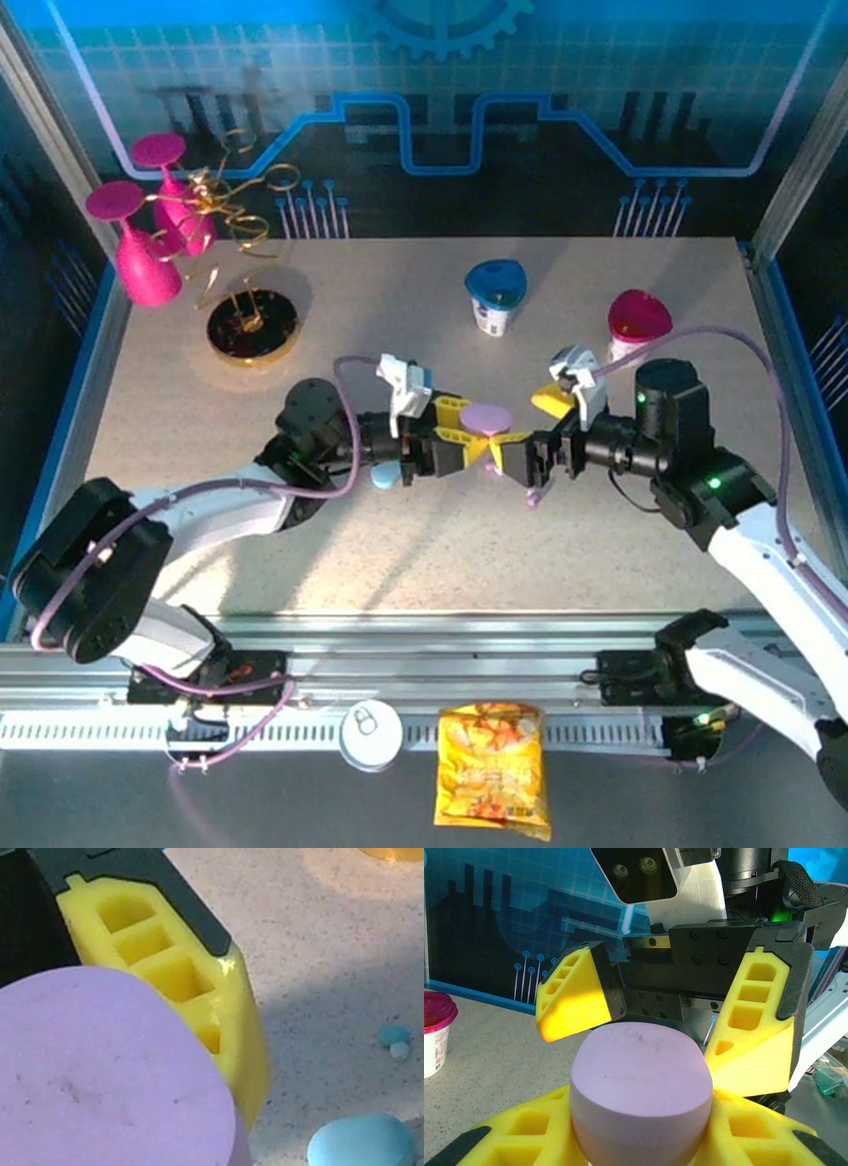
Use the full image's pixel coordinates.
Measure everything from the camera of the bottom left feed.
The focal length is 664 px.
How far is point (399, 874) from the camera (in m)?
0.56
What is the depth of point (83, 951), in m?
0.13
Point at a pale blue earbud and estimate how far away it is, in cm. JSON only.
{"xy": [394, 1038], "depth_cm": 43.3}
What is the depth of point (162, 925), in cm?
13.2
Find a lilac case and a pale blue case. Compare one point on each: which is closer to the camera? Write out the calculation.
Lilac case: pixel (83, 1131), depth ≈ 9.0 cm
Pale blue case: pixel (360, 1153), depth ≈ 36.8 cm
Comparison: 9.0 < 36.8
Closer: lilac case
